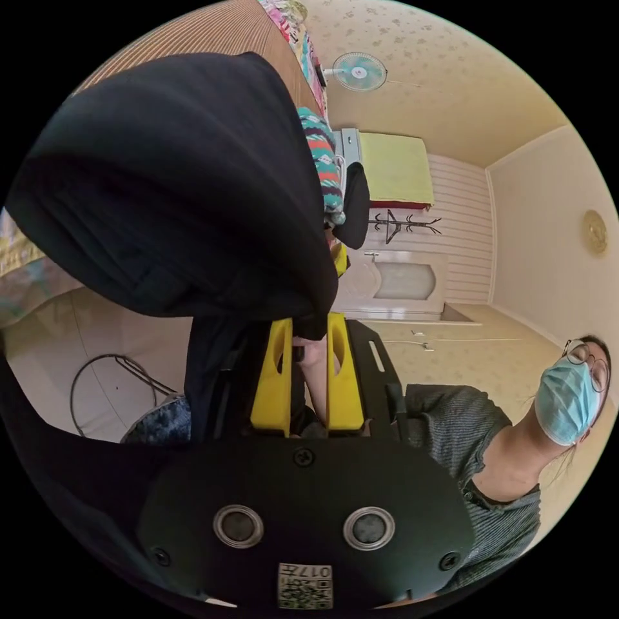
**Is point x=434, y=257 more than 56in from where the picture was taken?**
yes

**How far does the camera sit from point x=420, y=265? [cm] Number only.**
229.1

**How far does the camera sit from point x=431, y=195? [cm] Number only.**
169.9

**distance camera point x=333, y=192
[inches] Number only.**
19.5

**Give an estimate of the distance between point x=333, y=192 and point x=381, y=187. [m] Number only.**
1.927

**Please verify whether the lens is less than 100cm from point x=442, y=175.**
no

